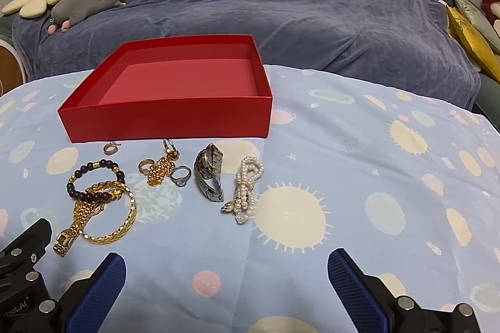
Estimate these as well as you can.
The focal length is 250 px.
Question: After mirroring the image left-to-right, would the gold watch at (75, 226) sit to the left or right of the silver watch at (209, 172)?
Answer: right

Question: Reading the image from its top edge downward, does the gold watch at (75, 226) come after the silver watch at (209, 172)?
Answer: yes

Question: If the robot shifts sideways to the camera's left, does it go away from or toward the empty red box at (168, 119)?
Answer: toward

Question: Would the horizontal pixel coordinate of the centre be smaller than that of the empty red box at (168, 119)?
Answer: no

Question: Would sliding the gold watch at (75, 226) leftward in the image start closing the horizontal gap to the silver watch at (209, 172)?
Answer: no

